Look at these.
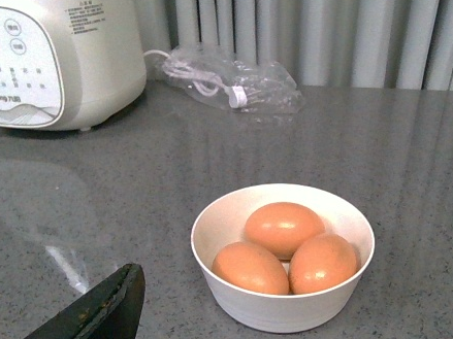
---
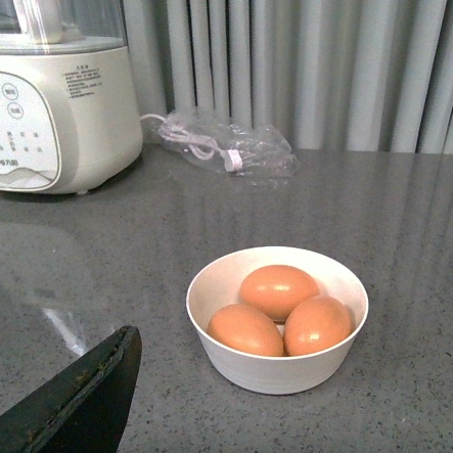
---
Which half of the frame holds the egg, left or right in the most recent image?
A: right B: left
A
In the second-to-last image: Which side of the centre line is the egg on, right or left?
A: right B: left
A
